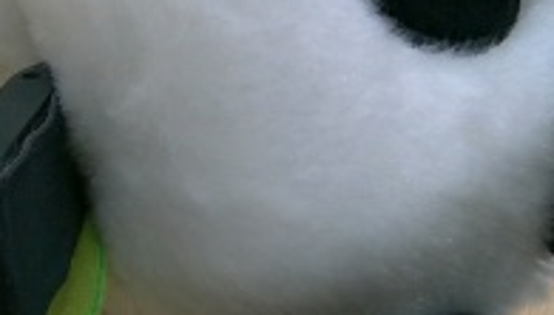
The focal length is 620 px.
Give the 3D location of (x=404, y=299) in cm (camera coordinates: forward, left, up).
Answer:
(7.8, -1.5, -1.7)

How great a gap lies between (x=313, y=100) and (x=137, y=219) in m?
0.03

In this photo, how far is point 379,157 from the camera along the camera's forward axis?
7.9cm

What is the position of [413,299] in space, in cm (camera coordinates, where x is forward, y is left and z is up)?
(7.8, -1.6, -1.7)

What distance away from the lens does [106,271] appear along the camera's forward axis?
9.1 centimetres

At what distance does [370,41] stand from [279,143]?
0.02 m

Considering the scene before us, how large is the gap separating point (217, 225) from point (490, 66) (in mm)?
39

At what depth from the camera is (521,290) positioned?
88 millimetres

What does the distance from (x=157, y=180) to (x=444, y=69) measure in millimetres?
39

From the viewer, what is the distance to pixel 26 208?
72 mm

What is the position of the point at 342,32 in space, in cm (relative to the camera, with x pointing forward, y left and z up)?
(7.4, -0.8, 1.5)

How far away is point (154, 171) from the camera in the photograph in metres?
0.08

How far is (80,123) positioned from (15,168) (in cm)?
1.8

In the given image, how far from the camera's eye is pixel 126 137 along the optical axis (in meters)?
0.08

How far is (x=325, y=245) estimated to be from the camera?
7.7 cm

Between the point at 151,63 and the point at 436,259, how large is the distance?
0.135 ft

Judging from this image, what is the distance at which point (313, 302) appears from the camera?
0.253 ft

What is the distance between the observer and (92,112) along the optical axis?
0.08 meters
